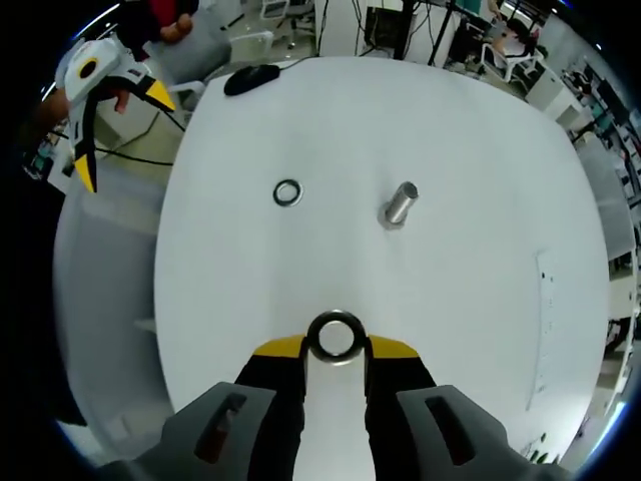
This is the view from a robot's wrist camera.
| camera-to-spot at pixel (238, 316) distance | 21 cm |
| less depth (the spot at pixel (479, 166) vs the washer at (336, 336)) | The washer at (336, 336) |
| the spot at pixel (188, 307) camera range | 21 cm |
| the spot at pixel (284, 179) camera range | 24 cm |
